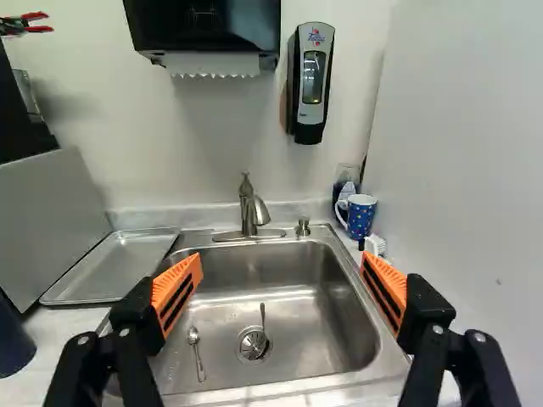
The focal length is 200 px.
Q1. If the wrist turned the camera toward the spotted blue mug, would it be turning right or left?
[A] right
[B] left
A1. [A] right

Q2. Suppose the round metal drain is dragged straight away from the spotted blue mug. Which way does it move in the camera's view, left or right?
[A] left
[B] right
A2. [A] left

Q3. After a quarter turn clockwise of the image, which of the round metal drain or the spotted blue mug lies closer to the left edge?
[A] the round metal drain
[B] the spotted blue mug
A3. [A] the round metal drain

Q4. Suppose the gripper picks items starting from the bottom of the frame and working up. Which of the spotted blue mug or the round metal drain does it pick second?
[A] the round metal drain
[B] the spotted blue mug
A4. [B] the spotted blue mug

